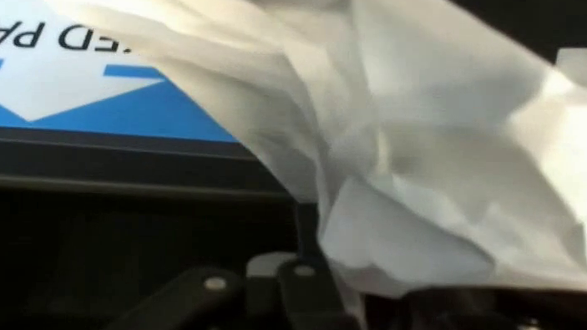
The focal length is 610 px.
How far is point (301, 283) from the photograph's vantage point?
4.64 inches

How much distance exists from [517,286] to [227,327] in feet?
0.18

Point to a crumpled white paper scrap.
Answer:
[436, 106]

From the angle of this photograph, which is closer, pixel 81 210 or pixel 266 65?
pixel 266 65

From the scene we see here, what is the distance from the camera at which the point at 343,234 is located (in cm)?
13.0

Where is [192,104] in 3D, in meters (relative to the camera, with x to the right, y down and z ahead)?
(-0.040, -0.024, 0.238)

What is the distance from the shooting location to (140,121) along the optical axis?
231 millimetres

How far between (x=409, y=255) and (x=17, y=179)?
0.15 meters

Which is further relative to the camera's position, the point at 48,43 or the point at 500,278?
the point at 48,43

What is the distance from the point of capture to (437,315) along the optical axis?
4.51 inches

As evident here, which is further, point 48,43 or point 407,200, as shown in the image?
point 48,43

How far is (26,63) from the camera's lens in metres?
0.25

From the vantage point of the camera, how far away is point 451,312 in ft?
0.39

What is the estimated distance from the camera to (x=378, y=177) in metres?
0.13

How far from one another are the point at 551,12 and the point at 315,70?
189 mm

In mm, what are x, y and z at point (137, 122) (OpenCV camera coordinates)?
(-60, -16, 231)

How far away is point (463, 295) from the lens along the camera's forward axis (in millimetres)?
122
